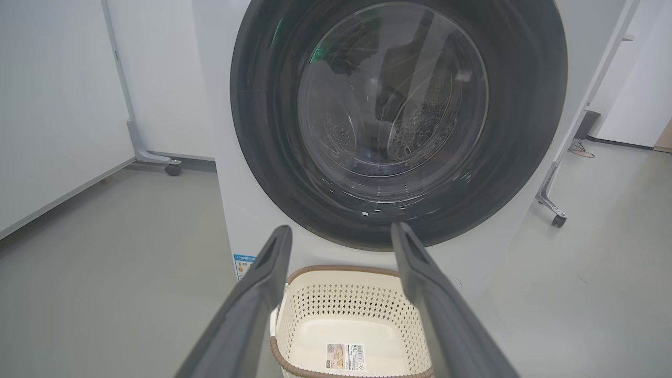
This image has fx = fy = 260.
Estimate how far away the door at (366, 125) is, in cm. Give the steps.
Real span ≈ 46.4 cm
Edges: (234, 125), (557, 125)
Span in the image = 557 − 234 = 323 px
Depth = focal length × real span ÷ span in the image = 260 × 46.4 ÷ 323 = 37.3 cm
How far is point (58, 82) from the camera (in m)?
0.632
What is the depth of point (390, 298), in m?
0.527
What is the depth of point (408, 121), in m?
0.409
